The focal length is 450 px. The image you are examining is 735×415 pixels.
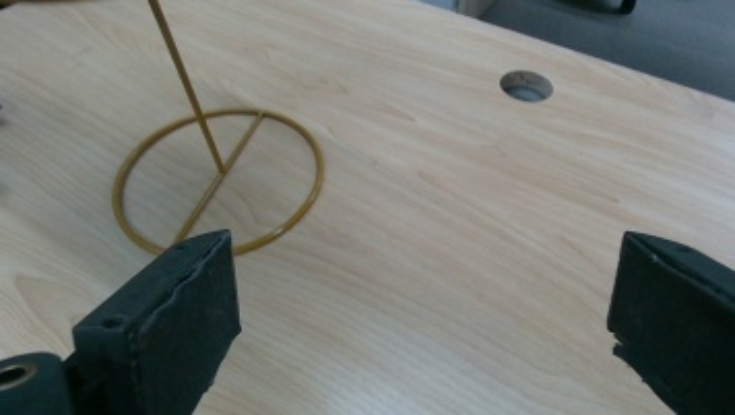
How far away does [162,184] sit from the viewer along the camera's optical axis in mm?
351

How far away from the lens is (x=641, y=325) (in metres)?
0.082

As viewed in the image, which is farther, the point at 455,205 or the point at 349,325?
the point at 455,205

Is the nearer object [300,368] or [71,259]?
[300,368]

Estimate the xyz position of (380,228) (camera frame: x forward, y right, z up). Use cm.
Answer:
(32.0, 1.0, -1.5)

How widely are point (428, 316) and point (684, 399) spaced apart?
206 millimetres

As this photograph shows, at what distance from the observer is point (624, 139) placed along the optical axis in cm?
37.4

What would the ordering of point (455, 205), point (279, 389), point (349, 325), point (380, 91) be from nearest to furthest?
point (279, 389)
point (349, 325)
point (455, 205)
point (380, 91)

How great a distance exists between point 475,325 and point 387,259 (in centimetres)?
7.2

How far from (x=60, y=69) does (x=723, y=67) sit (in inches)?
70.89

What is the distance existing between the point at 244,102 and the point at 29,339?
24.3cm

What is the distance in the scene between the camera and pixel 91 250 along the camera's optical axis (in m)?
0.312

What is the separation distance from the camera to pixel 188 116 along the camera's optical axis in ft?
1.299

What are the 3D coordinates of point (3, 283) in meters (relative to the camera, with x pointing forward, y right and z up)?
(0.297, -0.237, -0.050)

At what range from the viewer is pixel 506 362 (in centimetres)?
25.5

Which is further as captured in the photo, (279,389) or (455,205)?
(455,205)

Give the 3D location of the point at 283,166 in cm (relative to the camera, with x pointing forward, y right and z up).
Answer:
(36.1, -6.6, 3.3)

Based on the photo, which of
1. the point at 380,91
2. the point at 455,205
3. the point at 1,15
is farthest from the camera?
the point at 1,15

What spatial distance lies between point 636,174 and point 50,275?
43.1 cm

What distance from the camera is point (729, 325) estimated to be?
6.3cm

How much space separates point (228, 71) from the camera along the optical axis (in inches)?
17.53

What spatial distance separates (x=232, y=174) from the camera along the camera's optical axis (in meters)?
0.356

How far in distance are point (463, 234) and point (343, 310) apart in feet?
0.330
